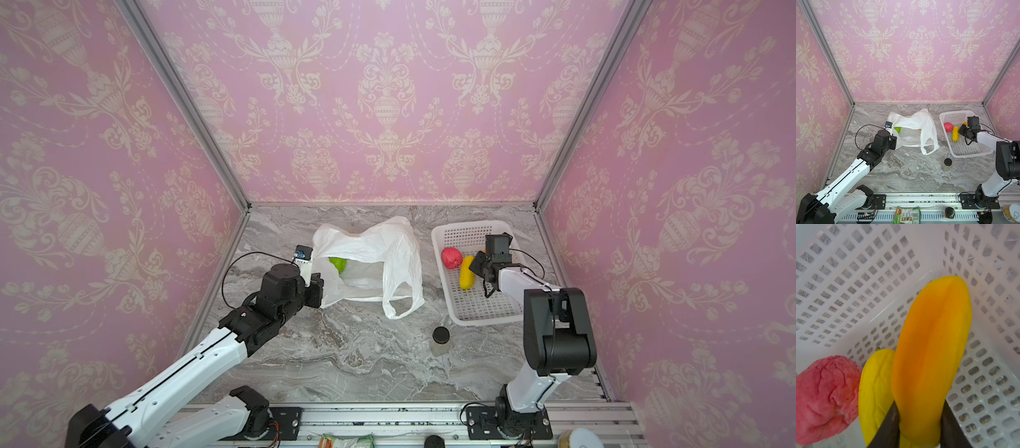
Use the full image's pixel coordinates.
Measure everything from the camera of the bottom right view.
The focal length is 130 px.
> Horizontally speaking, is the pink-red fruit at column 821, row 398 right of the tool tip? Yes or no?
no
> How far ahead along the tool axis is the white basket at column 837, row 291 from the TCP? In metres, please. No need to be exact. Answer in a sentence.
Ignoring sideways offset, the white basket at column 837, row 291 is ahead of the fingertips along the approach axis by 0.07 m.
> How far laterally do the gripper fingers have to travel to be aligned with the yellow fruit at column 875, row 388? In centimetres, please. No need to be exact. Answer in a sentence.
Laterally, the yellow fruit at column 875, row 388 lies away from the gripper tips by 3 cm to the left.
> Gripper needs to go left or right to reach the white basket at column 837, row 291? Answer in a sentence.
To reach the white basket at column 837, row 291, the hand has to go left.
